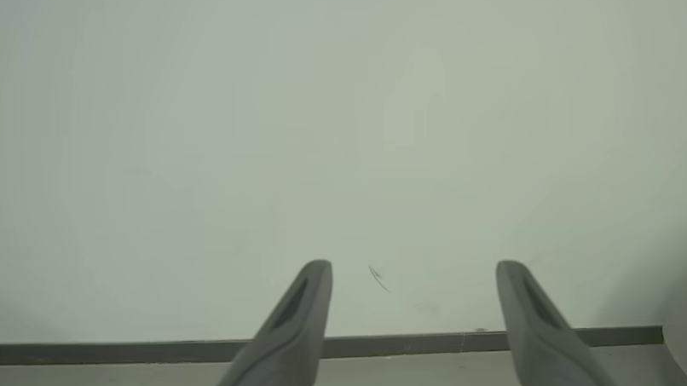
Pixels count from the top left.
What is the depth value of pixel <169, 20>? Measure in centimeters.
53.3cm
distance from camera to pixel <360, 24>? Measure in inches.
20.2in
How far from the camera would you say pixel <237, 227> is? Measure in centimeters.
65.3cm
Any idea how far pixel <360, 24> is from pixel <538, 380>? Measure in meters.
0.502m
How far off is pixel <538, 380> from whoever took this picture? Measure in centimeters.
7.3cm
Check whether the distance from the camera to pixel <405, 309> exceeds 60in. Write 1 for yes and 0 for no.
0
